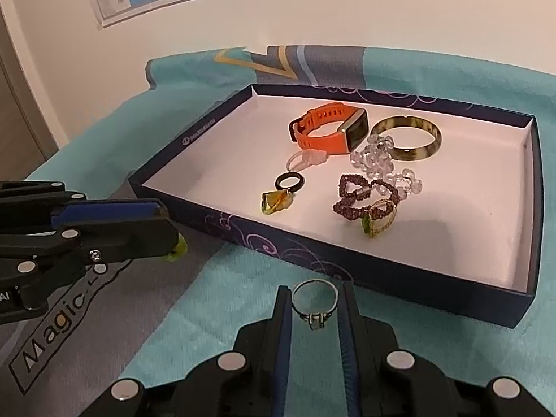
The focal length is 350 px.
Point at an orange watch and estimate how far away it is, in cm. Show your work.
Pixel: (352, 131)
Opposite edges: (289, 128), (368, 128)
Size in pixels = 368 - 289 = 79 px
True size ≈ 7.0 cm
Distance from the camera = focal length · true size / size in pixels = 350 · 7.0 / 79 = 31.0 cm
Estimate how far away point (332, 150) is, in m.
0.285
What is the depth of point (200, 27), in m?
0.483
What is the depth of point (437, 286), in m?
0.159
